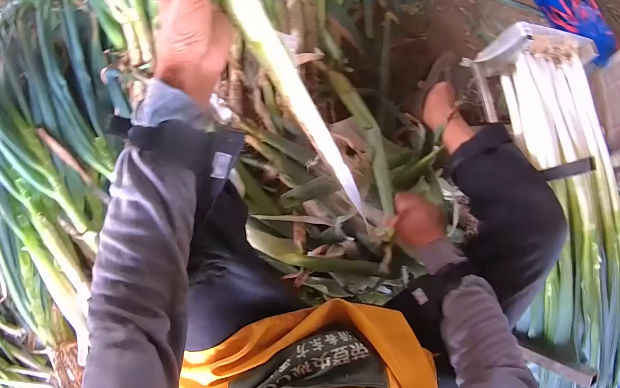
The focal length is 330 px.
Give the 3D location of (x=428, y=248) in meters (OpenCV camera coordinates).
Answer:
(0.179, 0.082, 0.468)

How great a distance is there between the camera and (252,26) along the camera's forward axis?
0.980 ft

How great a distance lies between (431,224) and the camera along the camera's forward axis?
50.4 cm

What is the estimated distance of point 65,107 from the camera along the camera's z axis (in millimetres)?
598

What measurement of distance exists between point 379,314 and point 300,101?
303 millimetres

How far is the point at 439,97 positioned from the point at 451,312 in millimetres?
534

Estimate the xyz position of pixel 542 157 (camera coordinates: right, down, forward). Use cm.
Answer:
(48.8, -6.1, 55.8)

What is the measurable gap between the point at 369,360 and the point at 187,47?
1.392ft

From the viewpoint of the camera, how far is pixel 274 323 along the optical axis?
0.40 m

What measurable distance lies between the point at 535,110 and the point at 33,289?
3.989ft

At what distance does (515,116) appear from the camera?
0.62m

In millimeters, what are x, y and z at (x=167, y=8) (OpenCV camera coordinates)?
(-121, -164, 238)

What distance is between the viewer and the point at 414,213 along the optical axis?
52.2cm

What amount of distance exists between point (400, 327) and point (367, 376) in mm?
82

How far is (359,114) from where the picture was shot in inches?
27.63

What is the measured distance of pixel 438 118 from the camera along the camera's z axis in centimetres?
74.6

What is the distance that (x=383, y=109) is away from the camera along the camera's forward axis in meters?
0.78
